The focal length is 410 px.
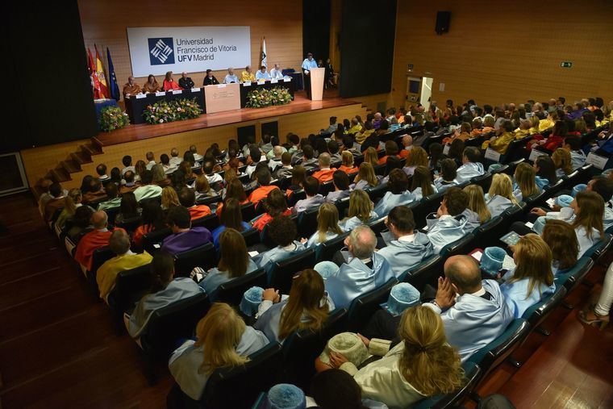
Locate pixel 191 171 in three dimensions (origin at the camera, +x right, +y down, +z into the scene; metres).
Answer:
(-1.90, -0.55, 6.77)

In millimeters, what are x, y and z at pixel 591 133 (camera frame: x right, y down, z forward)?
(5011, -1248, 7203)

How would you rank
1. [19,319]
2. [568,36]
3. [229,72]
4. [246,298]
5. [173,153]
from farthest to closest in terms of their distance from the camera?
[229,72], [568,36], [173,153], [19,319], [246,298]

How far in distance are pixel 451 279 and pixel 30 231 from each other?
21.0ft

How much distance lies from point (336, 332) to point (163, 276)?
1337 mm

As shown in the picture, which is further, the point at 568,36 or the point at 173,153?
the point at 568,36

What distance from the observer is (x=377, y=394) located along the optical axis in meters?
2.04

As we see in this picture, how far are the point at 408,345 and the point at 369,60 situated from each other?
42.3ft

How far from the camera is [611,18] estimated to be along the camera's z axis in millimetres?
9406

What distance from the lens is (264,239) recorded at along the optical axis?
419cm

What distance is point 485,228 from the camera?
378cm

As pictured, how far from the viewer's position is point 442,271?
3605 millimetres

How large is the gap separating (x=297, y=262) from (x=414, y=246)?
99 cm

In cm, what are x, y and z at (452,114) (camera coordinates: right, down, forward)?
(336, -206, 945)

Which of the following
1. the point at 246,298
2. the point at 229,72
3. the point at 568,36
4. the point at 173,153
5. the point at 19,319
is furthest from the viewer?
the point at 229,72

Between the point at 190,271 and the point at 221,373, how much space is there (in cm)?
179

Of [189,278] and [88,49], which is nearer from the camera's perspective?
[189,278]

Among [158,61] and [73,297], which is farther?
[158,61]

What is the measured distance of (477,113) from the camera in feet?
32.0

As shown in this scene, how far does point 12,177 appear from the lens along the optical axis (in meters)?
8.38

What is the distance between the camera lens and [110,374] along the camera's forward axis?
10.7 ft

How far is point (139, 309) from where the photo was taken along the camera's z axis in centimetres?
303

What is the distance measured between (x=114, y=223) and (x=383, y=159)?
4273 millimetres
